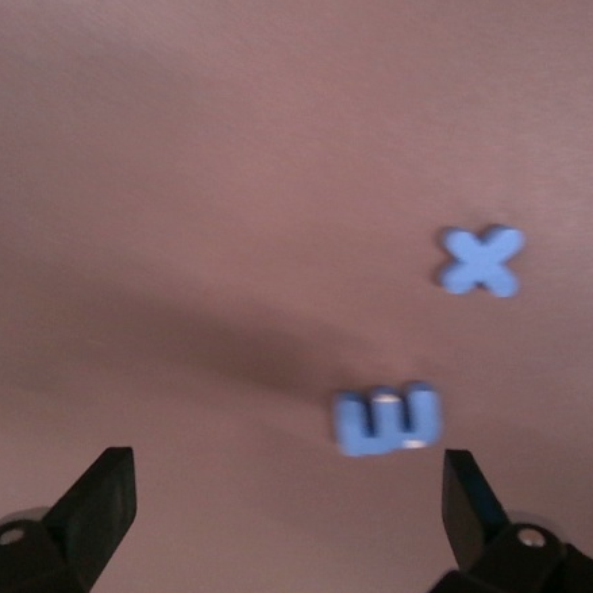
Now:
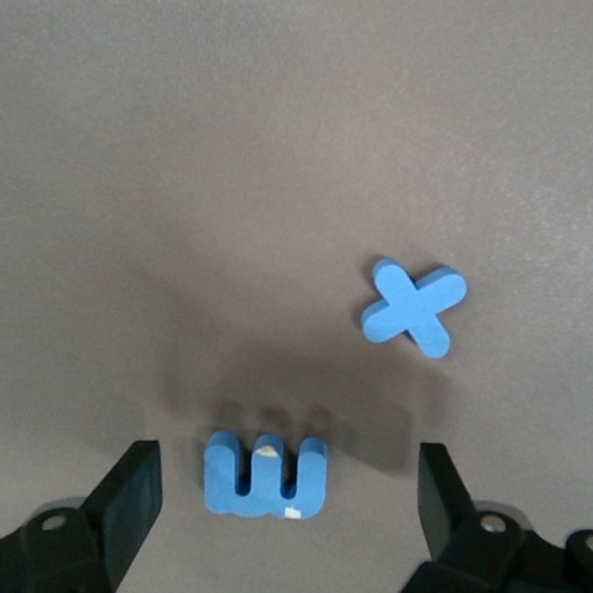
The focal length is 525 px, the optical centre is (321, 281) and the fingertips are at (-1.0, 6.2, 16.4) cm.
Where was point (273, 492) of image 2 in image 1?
[396, 430]
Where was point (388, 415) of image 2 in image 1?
[479, 351]
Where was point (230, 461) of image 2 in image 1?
[355, 413]
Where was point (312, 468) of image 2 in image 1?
[423, 404]
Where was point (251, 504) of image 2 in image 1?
[380, 443]
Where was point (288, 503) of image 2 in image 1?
[410, 436]
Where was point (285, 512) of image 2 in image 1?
[410, 444]
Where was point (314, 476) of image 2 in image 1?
[426, 411]
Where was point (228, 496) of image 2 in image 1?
[360, 440]
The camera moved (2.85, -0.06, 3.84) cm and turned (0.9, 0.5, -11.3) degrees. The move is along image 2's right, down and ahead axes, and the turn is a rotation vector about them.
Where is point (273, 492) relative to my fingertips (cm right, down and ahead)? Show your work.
In image 1: (396, 430)
Lens distortion: small
With the camera's turn undone = (396, 430) rotated by (-0.9, -0.5, 11.3) degrees = (360, 450)
Shift in x = 360 - 273 = 87 px
Pixels from centre = 360 - 321 = 39 px
Depth = (focal length · move right - pixels from centre · move ahead) / shift = (525 · 2.85 - 39 · 3.84) / 87 = (1496.25 - 149.76) / 87 = 1346.49 / 87 = 15.5 cm
Right of the camera = (x - centre x) · depth / focal length = (273 - 321) · 15.5 / 525 = -1.4 cm
Down from the camera = (y - centre y) · depth / focal length = (492 - 281) · 15.5 / 525 = 6.2 cm
Offset = (right, down, depth) - fingertips = (-1.4, 6.2, 15.5) - (-1.0, 6.2, 16.4) = (-0.4, 0.0, -0.9) cm
Would closing now pinch that exact spot? yes
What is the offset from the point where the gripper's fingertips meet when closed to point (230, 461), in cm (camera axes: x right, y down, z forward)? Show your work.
In image 1: (355, 413)
Lens distortion: small
With the camera's turn undone = (355, 413) rotated by (-0.9, -0.5, 11.3) degrees = (323, 425)
Shift in x = 323 - 230 = 93 px
Pixels from centre = 323 - 321 = 2 px
Depth = (focal length · move right - pixels from centre · move ahead) / shift = (525 · 2.85 - 2 · 3.84) / 93 = (1496.25 - 7.68) / 93 = 1488.57 / 93 = 16.0 cm
Right of the camera = (x - centre x) · depth / focal length = (230 - 321) · 16.0 / 525 = -2.8 cm
Down from the camera = (y - centre y) · depth / focal length = (461 - 281) · 16.0 / 525 = 5.5 cm
Offset = (right, down, depth) - fingertips = (-2.8, 5.5, 16.0) - (-1.0, 6.2, 16.4) = (-1.8, -0.7, -0.4) cm
Would closing now pinch that exact spot? yes
